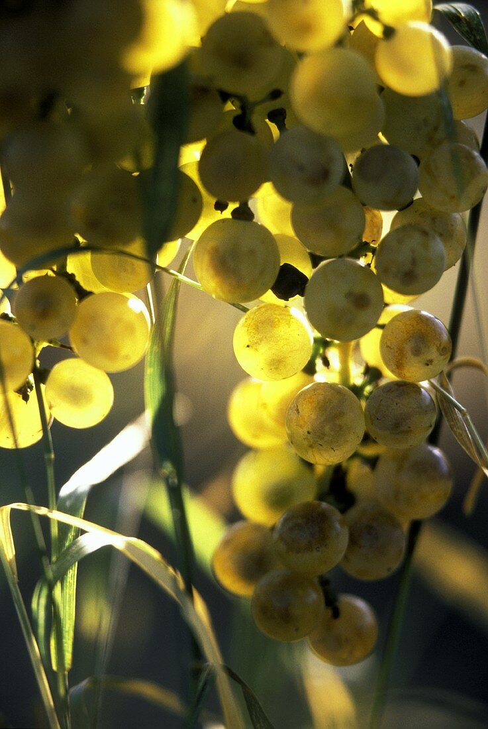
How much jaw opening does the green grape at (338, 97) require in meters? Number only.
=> 0.019
